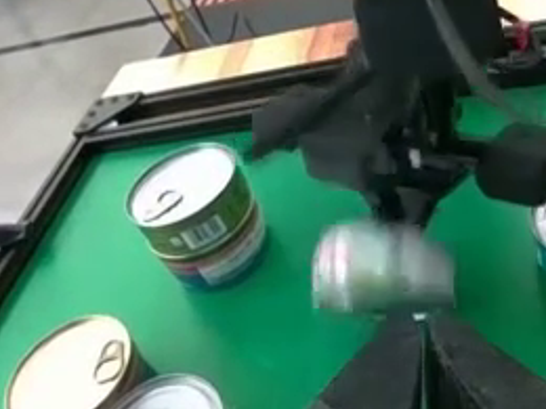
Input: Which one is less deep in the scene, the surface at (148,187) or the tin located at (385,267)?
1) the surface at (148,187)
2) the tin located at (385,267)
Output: 2
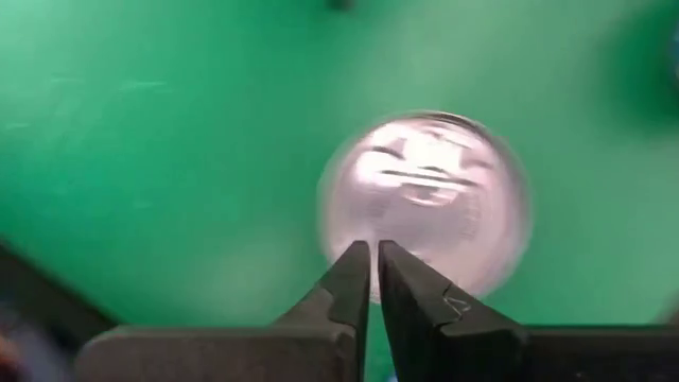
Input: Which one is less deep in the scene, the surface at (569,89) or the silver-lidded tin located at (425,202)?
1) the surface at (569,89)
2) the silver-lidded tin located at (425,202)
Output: 2
